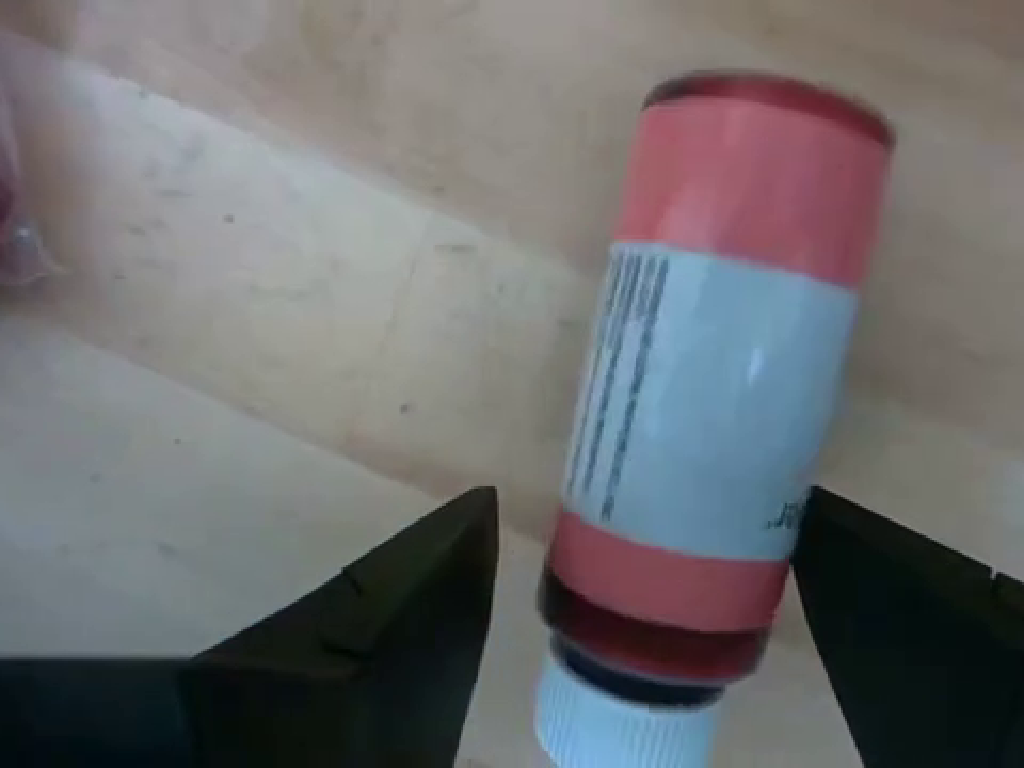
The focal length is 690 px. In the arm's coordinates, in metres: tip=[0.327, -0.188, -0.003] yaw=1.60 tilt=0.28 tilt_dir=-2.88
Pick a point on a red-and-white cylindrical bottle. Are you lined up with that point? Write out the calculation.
Red-and-white cylindrical bottle: at (720, 406)
Going straight down, the gripper lands at: (650, 511)
Error right in the picture ≈ 0.009 m
Error up in the picture ≈ 0.019 m
Picture right, in the arm's axes = (cos(yaw), sin(yaw)) = (cos(1.60), sin(1.60)) = (-0.029, 1.000)
Picture up, in the arm's axes = (-sin(yaw), cos(yaw)) = (-1.000, -0.029)
Move = error right × picture right + error up × picture up = 0.009 × (-0.029, 1.000) + 0.019 × (-1.000, -0.029) = (-0.019, 0.008) m
New position = tip + move = (0.327, -0.188) + (-0.019, 0.008) = (0.308, -0.180) m
Distance to move = √((-0.019)² + 0.008²) = 0.021 m
Lined up (within 0.02 m)? 0.021 ≥ 0.02, so no
